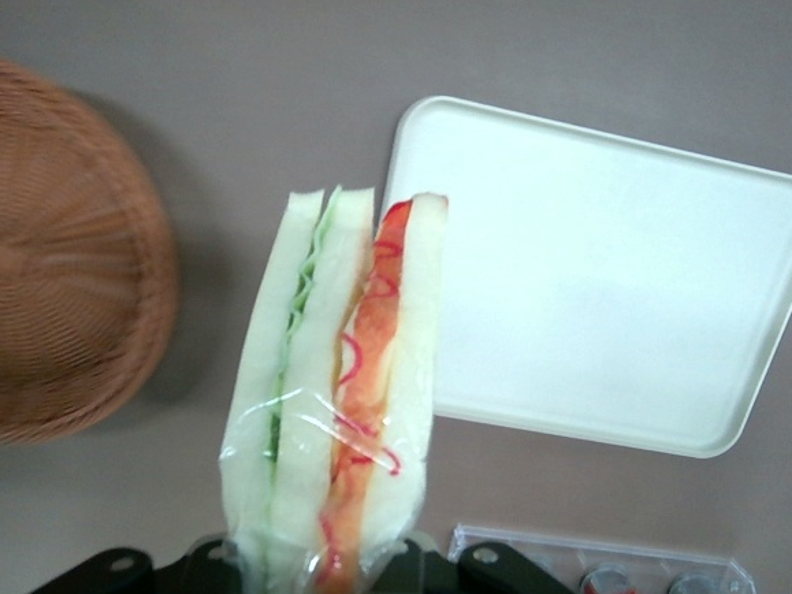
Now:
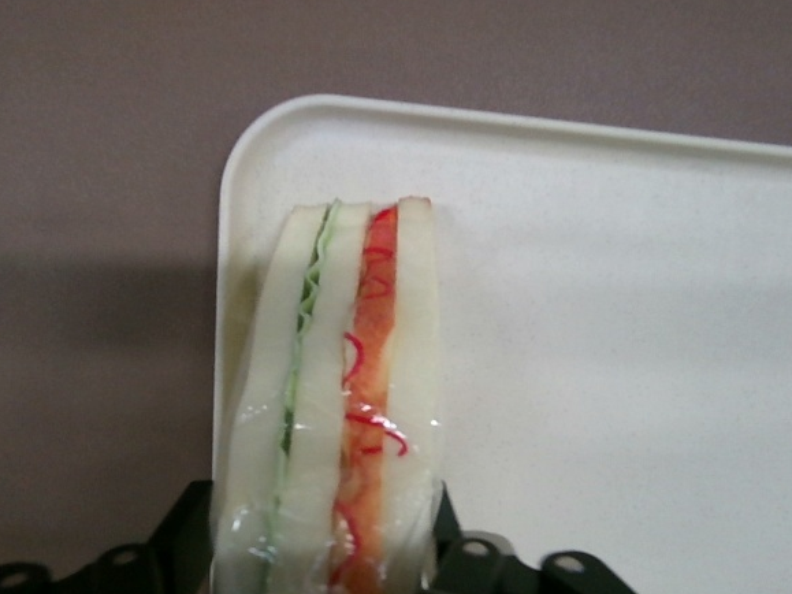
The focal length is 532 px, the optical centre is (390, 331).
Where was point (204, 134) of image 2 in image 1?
[390, 105]
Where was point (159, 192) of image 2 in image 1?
[368, 127]
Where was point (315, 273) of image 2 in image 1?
moved
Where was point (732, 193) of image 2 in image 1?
[611, 156]
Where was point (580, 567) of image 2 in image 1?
on the gripper
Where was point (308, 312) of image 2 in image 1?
moved
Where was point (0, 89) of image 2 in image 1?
[310, 77]
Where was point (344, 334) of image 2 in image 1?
moved
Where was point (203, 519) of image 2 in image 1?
on the gripper
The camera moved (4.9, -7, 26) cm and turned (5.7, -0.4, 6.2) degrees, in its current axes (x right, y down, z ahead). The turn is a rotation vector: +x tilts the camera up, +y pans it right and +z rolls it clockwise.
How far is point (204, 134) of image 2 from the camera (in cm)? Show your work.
In image 1: (390, 105)
Lens distortion: small
Without the rotation = (390, 105) rotated by (-5.7, 0.4, -6.2) degrees = (373, 166)
Parallax in x = 373 − 204 = 169 px
Pixels from centre = 373 − 390 = -17 px
Depth = (focal length × move right − pixels from centre × move ahead) / parallax = (532 × 4.9 − (-17) × 26) / 169 = (2606.8 − (-442)) / 169 = 3048.8 / 169 = 18.0 cm
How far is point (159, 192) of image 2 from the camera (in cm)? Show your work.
In image 1: (368, 127)
Lens distortion: small
Without the rotation = (368, 127) rotated by (-5.7, 0.4, -6.2) degrees = (354, 189)
Parallax in x = 354 − 159 = 195 px
Pixels from centre = 354 − 390 = -36 px
Depth = (focal length × move right − pixels from centre × move ahead) / parallax = (532 × 4.9 − (-36) × 26) / 195 = (2606.8 − (-936)) / 195 = 3542.8 / 195 = 18.2 cm
